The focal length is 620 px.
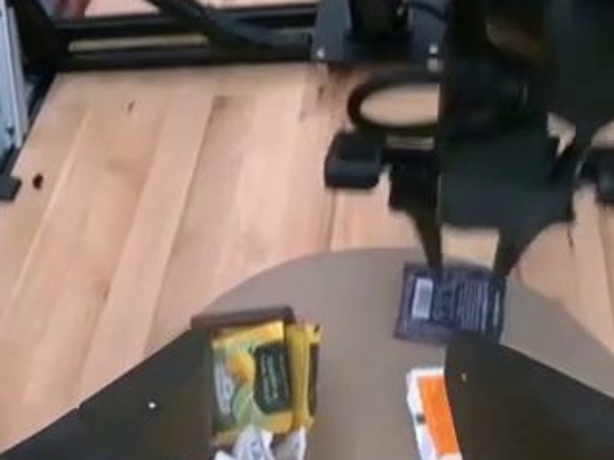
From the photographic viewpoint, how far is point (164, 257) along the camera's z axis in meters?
0.531

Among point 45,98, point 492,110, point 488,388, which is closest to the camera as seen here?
point 488,388

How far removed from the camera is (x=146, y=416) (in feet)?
0.226

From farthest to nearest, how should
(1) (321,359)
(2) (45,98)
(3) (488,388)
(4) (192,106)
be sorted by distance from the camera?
(2) (45,98), (4) (192,106), (1) (321,359), (3) (488,388)

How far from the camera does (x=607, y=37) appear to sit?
239 mm

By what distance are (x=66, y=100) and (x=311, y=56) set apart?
0.898ft

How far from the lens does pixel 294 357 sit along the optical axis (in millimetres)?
380

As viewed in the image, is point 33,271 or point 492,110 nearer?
point 492,110

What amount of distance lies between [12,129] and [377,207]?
1.289 feet

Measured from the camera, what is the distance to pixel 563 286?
46.4cm

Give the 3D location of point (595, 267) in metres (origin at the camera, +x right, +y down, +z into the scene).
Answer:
(0.214, 0.028, 0.470)

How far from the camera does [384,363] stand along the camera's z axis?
17.67 inches

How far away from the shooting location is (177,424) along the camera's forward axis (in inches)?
3.00

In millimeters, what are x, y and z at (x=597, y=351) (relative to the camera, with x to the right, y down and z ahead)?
(199, 84, 432)

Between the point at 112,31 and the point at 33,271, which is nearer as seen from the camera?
the point at 33,271

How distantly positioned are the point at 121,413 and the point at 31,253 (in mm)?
536

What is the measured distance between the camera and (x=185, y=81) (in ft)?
2.151

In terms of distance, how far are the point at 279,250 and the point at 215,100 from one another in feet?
0.658

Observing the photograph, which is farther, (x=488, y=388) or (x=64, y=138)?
(x=64, y=138)

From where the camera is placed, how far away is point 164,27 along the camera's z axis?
68.2 cm

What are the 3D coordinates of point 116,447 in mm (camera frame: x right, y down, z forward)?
(-20, 22, 62)

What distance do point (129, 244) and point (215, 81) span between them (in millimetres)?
207

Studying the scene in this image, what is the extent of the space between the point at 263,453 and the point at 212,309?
16.0 cm
